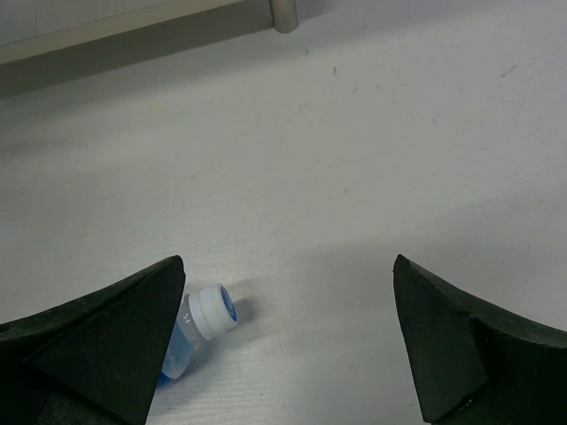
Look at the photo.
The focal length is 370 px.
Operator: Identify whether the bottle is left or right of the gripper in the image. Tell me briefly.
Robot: Easy: left.
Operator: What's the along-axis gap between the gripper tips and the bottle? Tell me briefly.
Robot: Around 1.4 cm forward.
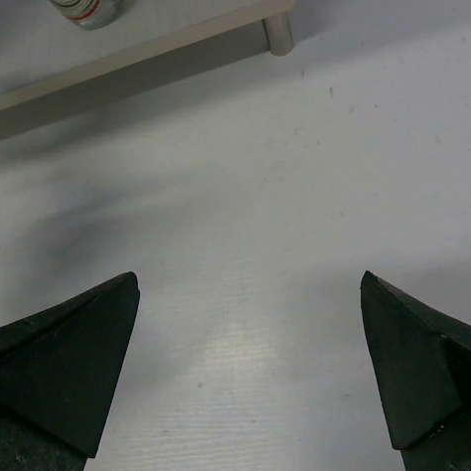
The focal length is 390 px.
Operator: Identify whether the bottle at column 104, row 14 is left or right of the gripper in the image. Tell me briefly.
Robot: Easy: left.
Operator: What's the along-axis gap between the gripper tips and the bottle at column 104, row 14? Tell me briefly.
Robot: Around 29.4 cm forward.
